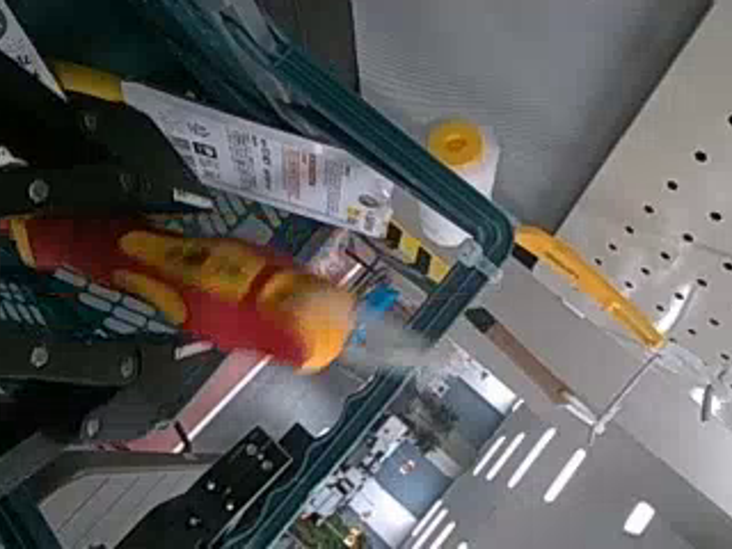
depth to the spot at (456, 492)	129.4 inches
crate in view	yes
